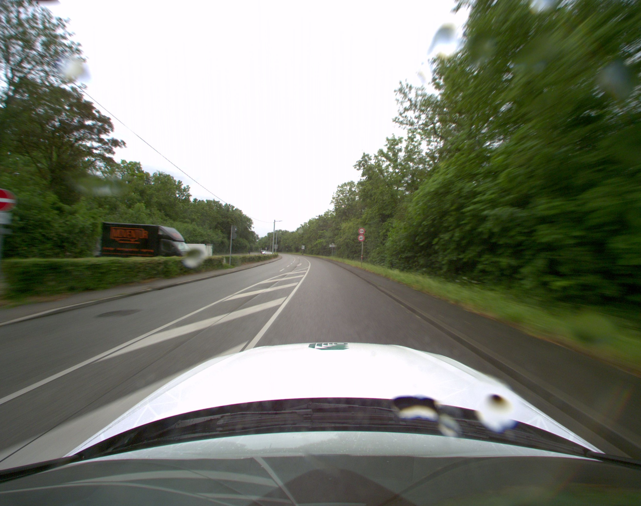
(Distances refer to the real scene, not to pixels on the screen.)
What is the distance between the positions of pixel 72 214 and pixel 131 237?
9.75m

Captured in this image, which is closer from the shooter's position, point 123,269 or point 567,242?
point 567,242

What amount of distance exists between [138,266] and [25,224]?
13857 millimetres

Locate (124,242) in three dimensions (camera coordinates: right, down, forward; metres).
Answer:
(-13.56, -0.58, 16.18)

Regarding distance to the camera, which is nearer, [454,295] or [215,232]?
[454,295]

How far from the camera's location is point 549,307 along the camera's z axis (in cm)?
604

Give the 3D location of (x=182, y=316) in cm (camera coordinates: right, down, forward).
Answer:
(-342, 154, 575)

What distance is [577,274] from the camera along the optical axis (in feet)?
17.2

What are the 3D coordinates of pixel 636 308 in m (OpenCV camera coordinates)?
(6.45, 1.16, 4.96)

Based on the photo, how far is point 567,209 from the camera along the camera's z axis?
5.00 m

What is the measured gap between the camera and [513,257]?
24.7ft

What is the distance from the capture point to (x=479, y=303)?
5729 millimetres

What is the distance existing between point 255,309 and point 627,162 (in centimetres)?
863

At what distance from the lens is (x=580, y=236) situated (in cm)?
495

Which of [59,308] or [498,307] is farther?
[59,308]

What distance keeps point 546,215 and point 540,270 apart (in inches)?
64.0

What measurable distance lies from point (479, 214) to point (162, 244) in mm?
18777

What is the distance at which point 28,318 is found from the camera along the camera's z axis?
5429mm

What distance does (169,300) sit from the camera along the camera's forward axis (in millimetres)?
7636

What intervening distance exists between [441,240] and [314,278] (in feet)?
23.1

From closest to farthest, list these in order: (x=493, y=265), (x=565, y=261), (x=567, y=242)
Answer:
(x=567, y=242), (x=565, y=261), (x=493, y=265)

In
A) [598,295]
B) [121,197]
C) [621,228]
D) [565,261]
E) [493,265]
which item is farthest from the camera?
[121,197]

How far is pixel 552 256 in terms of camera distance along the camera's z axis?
19.3 ft
